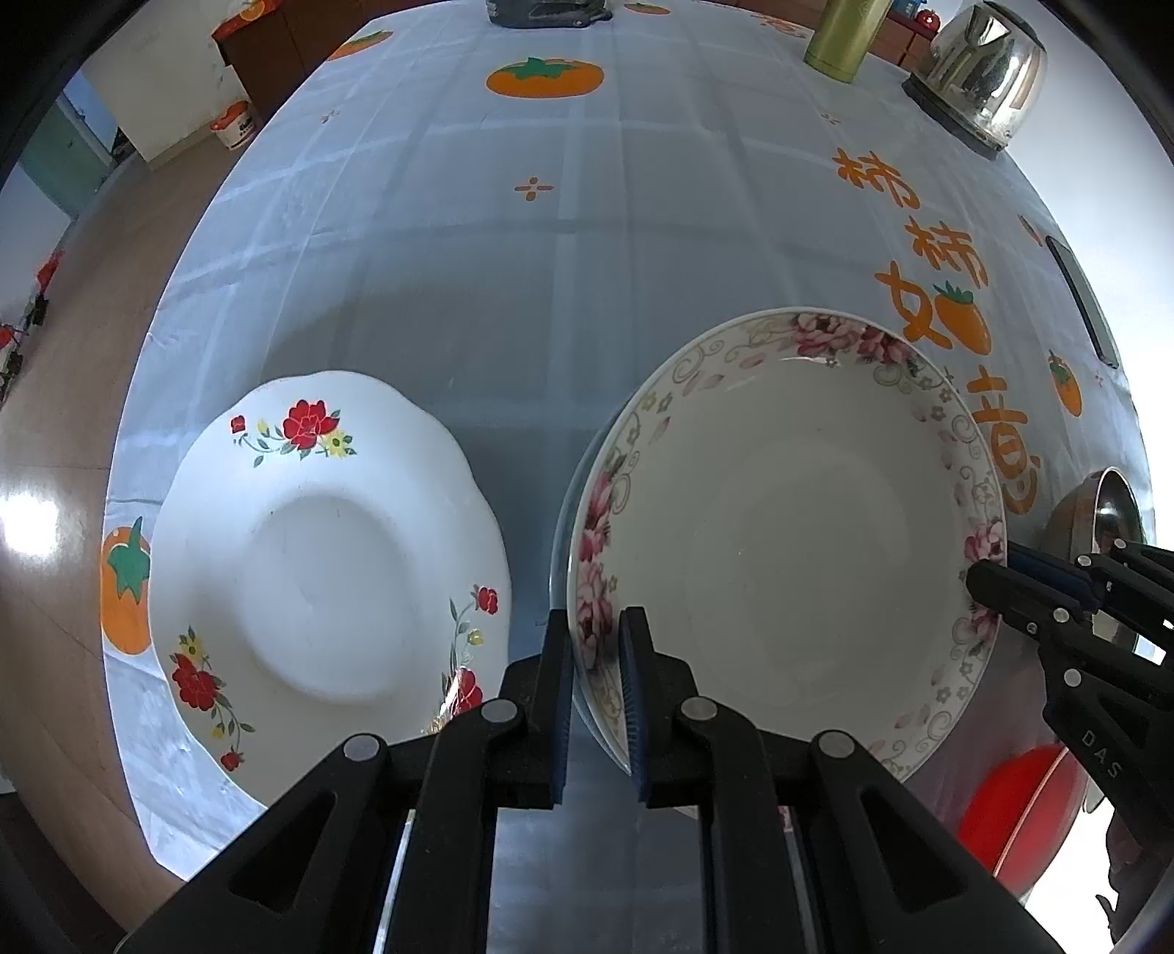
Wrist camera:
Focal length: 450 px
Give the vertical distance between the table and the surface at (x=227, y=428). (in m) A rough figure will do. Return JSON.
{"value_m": 0.03}
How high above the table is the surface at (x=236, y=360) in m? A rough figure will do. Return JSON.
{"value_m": 0.00}
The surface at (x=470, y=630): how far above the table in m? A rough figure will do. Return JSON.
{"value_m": 0.02}
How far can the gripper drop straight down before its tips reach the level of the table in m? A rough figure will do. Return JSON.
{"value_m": 0.03}
